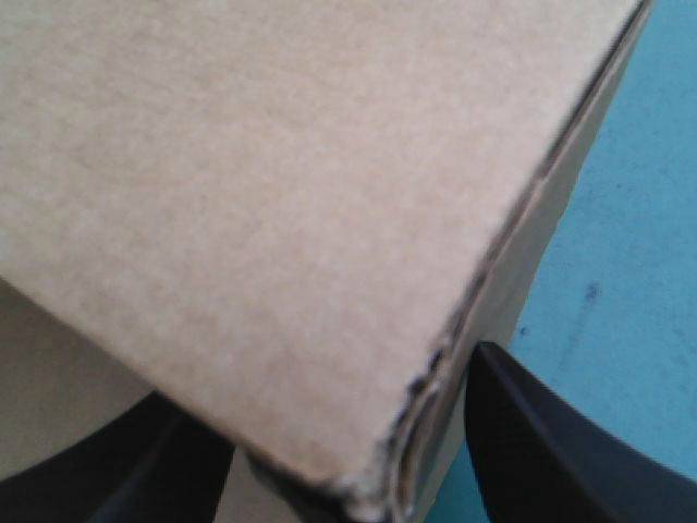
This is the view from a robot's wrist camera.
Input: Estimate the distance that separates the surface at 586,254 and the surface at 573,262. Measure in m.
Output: 0.008 metres
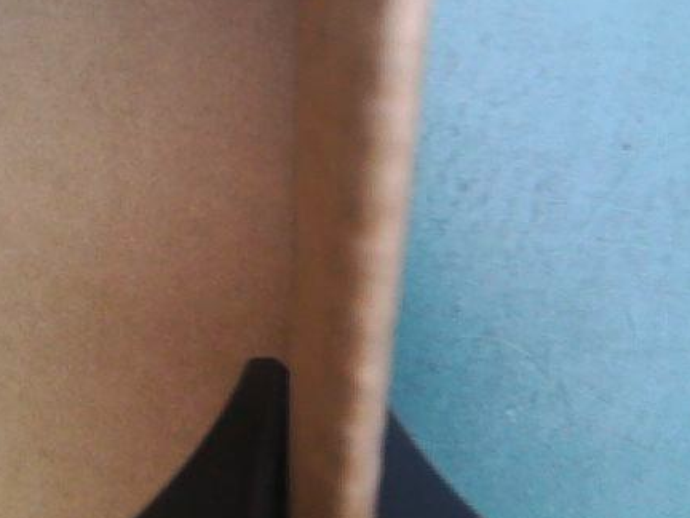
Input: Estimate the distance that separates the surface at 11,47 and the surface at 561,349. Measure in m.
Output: 0.184 metres
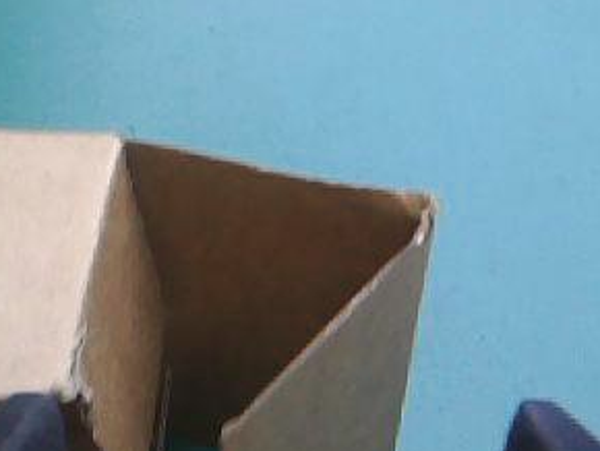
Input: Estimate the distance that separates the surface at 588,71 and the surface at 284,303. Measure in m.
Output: 0.301 metres
